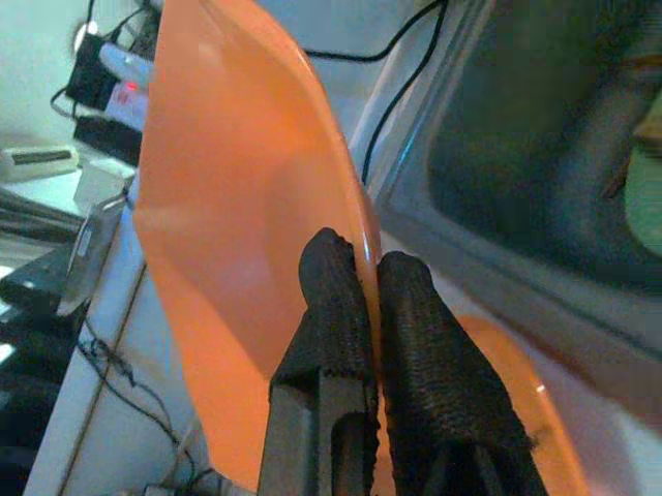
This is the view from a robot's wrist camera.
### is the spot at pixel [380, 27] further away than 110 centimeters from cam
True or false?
false

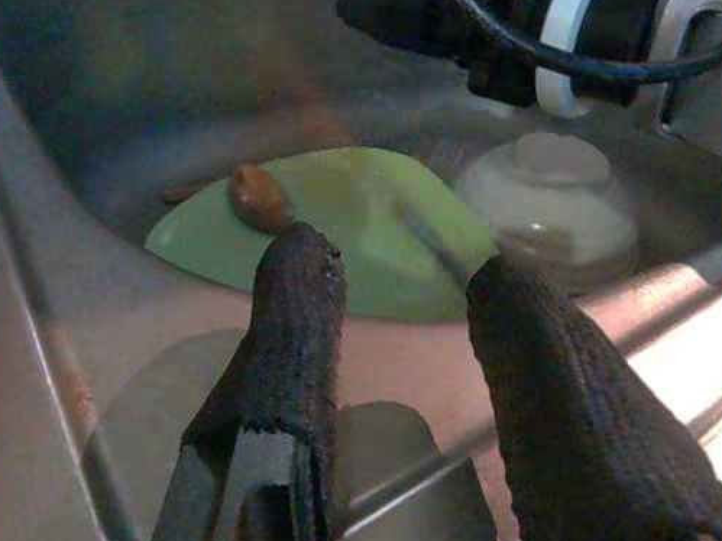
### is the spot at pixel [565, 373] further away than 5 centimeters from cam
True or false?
true

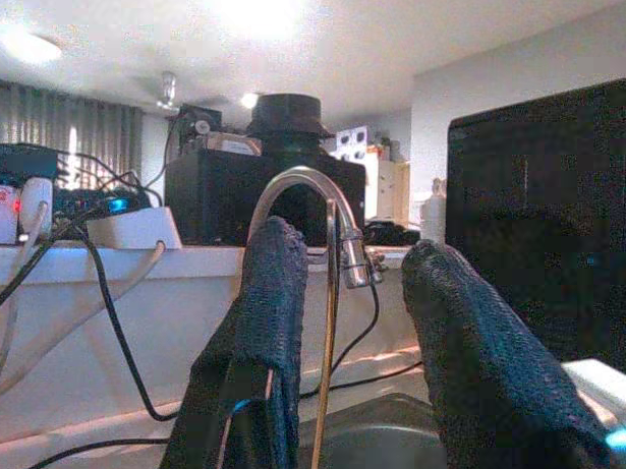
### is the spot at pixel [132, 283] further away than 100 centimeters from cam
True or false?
false

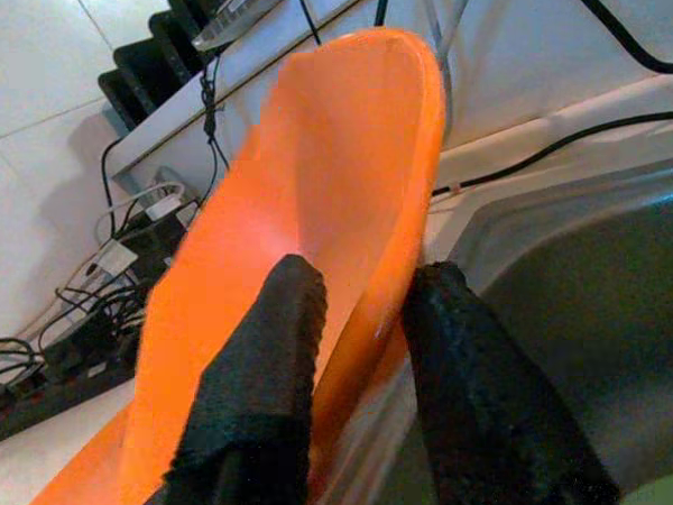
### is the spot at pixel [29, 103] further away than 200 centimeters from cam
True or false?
false

